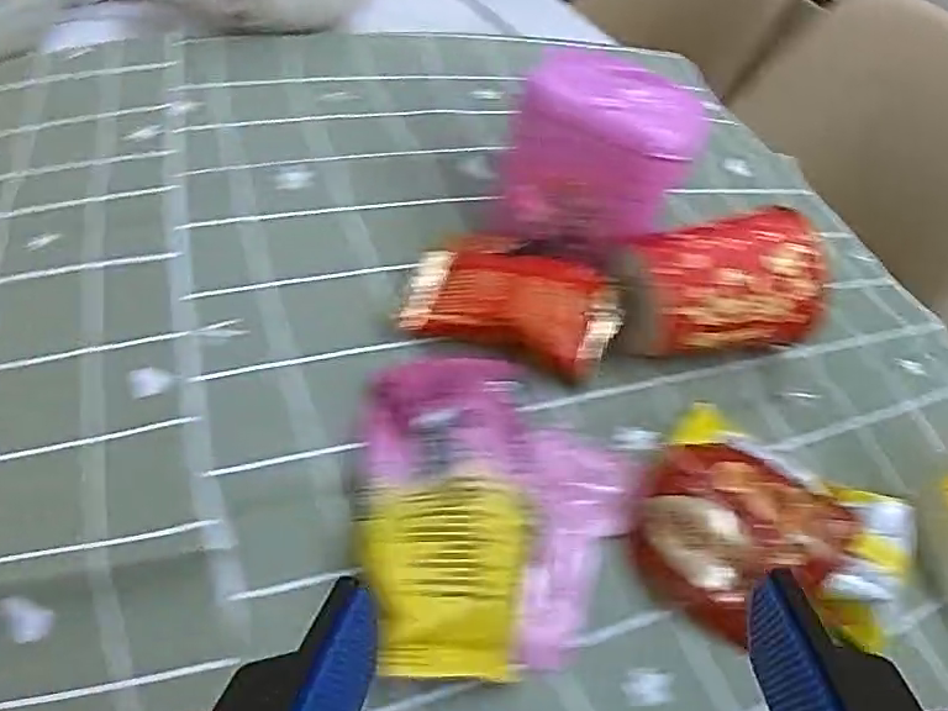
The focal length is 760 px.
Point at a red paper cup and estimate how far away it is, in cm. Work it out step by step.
Pixel: (732, 294)
Edges: (712, 221), (726, 355)
Size in pixels = √((726 - 712)² + (355 - 221)²) = 135 px
Real size ≈ 6.0 cm
Distance = focal length × real size / size in pixels = 760 × 6.0 / 135 = 33.8 cm
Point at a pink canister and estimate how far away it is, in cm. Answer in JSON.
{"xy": [606, 151], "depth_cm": 30.5}
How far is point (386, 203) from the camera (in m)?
0.36
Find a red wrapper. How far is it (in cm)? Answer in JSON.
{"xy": [509, 294], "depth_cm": 30.7}
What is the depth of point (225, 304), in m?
0.29
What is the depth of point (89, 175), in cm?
31.7
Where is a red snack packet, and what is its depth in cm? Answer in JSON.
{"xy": [721, 541], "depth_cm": 26.0}
